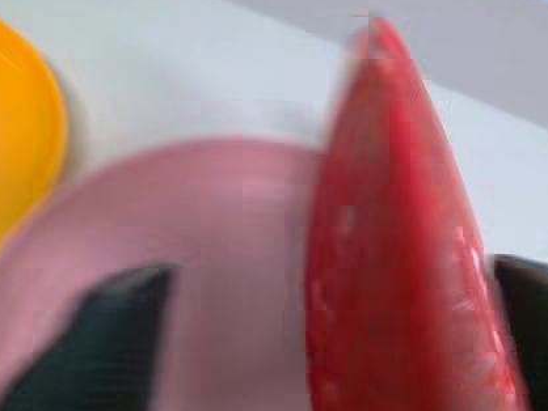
**How far off is point (28,139) from whoever took this picture?**
248 millimetres

**In terms of distance from the camera, does point (91,142) exceed point (452,263)? Yes or no?**
yes

**does point (47,76) exceed 100 millimetres in distance from the camera
Yes or no?**
yes

